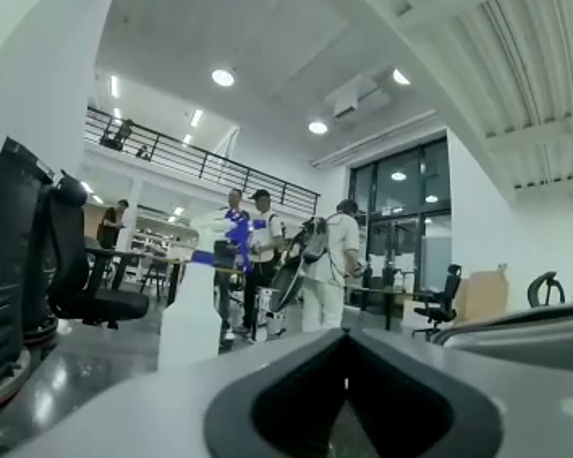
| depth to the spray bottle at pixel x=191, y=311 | 0.31 meters. |
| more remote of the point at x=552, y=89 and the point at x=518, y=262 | The point at x=518, y=262. |
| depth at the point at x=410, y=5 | 1.13 meters. |
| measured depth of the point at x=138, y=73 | 5.49 meters. |
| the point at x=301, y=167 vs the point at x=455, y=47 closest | The point at x=455, y=47. |
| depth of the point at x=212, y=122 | 7.07 meters. |
